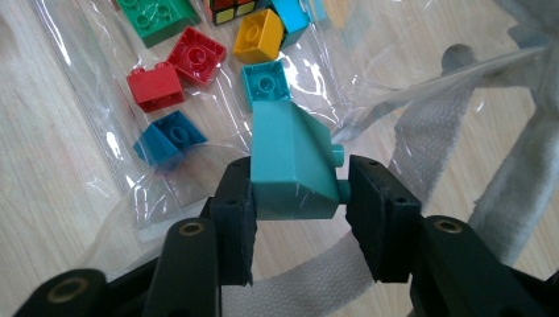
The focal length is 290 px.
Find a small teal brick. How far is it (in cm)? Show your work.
Position in the image: (264, 81)
Endpoints: (246, 88), (285, 77)
Size in pixels = √((285 − 246)² + (88 − 77)²) = 41 px
Actual size ≈ 3.1 cm
Depth = focal length × actual size / size in pixels = 290 × 3.1 / 41 = 21.9 cm
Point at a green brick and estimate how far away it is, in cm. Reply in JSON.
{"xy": [160, 17], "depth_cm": 20.0}
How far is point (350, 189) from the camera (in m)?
0.096
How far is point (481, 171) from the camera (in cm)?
29.7
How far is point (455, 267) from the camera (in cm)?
5.4
